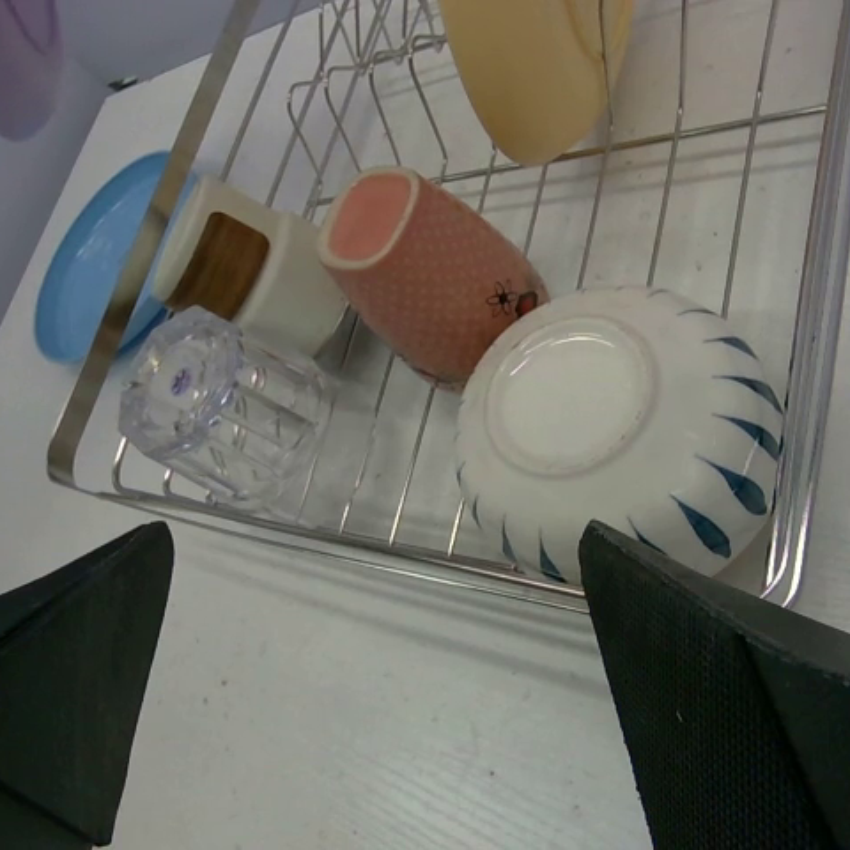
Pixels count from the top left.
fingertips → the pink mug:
123 millimeters.
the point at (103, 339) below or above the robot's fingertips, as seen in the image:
Above.
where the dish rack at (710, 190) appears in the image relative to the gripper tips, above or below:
Above.
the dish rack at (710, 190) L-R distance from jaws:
Right by 147 millimeters.
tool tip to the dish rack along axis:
193 millimeters.
